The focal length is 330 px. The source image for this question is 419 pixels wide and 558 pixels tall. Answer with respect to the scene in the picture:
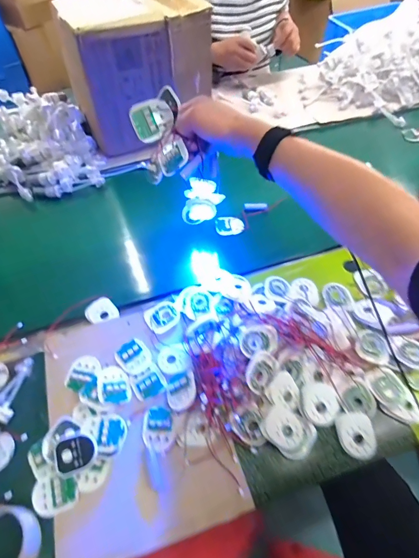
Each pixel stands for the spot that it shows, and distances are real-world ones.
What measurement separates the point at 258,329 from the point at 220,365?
0.078 metres

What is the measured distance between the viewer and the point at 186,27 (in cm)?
73.2

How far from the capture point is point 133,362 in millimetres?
524

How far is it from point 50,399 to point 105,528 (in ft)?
0.651

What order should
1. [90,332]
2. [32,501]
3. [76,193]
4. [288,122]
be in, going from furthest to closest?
[288,122] > [76,193] > [90,332] > [32,501]

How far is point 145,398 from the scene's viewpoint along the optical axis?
0.498m

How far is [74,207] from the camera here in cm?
82.7

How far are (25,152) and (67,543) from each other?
2.539 feet

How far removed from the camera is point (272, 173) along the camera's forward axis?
16.91 inches

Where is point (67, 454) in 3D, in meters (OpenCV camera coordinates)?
(-0.192, 0.239, 0.440)

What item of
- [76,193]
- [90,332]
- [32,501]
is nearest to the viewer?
[32,501]

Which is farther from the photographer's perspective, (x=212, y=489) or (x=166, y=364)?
(x=166, y=364)

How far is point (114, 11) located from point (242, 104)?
0.418 metres

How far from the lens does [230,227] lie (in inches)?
28.01

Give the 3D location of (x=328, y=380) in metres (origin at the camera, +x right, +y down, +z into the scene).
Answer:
(0.178, 0.152, 0.494)

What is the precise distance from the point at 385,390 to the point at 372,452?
0.093 meters

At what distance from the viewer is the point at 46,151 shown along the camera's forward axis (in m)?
0.785

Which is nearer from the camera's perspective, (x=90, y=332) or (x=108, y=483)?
(x=108, y=483)

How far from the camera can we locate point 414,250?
32.6 centimetres

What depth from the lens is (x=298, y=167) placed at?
1.300 ft

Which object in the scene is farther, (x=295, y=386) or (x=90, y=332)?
(x=90, y=332)

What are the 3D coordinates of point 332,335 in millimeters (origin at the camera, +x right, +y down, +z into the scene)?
(191, 88, 519)

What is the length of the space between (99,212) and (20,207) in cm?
18.7
